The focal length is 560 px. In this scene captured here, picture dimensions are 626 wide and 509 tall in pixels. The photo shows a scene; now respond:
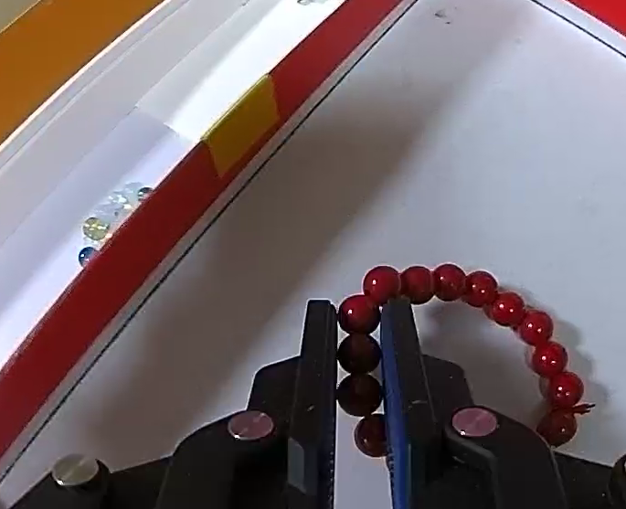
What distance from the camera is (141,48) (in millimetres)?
248

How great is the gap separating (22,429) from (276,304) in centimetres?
7.6

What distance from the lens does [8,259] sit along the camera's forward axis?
0.232 metres

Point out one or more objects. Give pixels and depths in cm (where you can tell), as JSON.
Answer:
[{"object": "red bead bracelet", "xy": [497, 309]}, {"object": "orange-rimmed white tray", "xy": [2, 103], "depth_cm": 24.5}]

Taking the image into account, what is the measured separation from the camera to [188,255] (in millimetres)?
152

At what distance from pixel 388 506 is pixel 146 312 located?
0.079 meters

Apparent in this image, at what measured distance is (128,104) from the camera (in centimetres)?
25.6

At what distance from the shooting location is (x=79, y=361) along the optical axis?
0.441ft

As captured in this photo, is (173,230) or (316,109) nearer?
(173,230)

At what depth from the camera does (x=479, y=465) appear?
7.6 centimetres

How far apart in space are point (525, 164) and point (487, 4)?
0.070 m

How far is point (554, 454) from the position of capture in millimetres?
78

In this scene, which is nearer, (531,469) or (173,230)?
(531,469)

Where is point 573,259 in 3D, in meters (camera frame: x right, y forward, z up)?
(0.075, 0.151, -0.003)

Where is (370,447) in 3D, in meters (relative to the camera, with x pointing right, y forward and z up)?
(0.012, 0.118, -0.043)

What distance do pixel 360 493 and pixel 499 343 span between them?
0.053 metres

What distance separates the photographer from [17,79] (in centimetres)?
24.6

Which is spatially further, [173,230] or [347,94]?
[347,94]
